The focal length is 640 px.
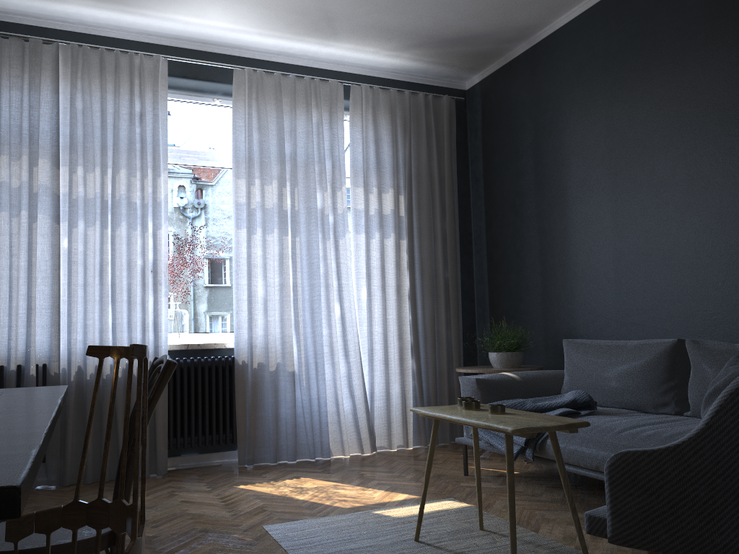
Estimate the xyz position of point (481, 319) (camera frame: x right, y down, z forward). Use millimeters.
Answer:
(931, 265, 5307)

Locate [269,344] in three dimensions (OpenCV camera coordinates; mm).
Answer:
(-691, 396, 4425)

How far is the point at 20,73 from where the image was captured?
3.98 metres

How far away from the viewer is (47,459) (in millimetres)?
3868

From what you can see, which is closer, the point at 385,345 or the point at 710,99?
the point at 710,99

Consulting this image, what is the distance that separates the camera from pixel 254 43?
4655 millimetres

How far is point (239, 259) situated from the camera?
442 cm

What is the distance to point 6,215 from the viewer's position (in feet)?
12.8

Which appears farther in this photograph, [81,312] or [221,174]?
[221,174]

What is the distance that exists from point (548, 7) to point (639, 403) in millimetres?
2654

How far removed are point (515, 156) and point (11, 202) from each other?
3.48 meters

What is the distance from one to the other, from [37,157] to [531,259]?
11.1ft

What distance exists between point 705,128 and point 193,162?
3.36m

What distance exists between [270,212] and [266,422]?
146 cm

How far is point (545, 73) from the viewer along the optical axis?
458 centimetres

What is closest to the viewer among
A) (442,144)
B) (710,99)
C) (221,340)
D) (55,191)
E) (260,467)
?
(710,99)

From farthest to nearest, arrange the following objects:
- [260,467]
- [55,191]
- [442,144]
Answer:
[442,144]
[260,467]
[55,191]

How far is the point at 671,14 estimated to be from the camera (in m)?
3.59

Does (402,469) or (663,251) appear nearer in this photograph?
(663,251)

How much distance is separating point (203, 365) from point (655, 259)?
9.62ft

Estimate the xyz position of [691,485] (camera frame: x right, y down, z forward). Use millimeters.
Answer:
(699, 431, 1389)

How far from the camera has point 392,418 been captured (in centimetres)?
475

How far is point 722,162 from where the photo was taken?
10.8ft
